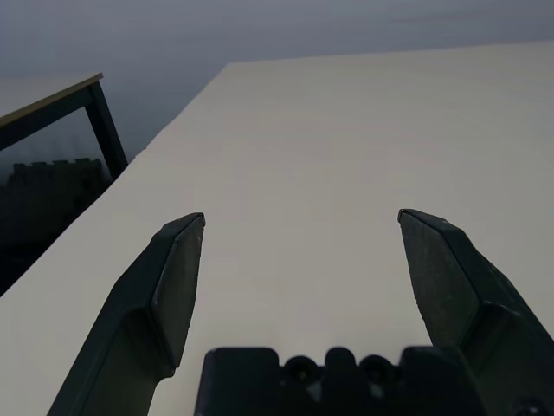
Q: What distance is the point at <447, 333> from the camera at?
A: 8.9 centimetres
Q: So how far away from us is the point at <503, 370> in this picture?
A: 7.5 centimetres
Q: Distance of the point at <503, 370> relative to the point at <144, 284>?
A: 8.5 centimetres
Q: Need depth of the point at <151, 327> from the camera.
A: 8.2 centimetres
Q: does the camera sit more than 20 centimetres from the point at <521, 350>
Write 1 for yes and 0 for no.
A: 0
Q: How far from the camera would you say the point at <156, 334> is?
A: 8.4 centimetres
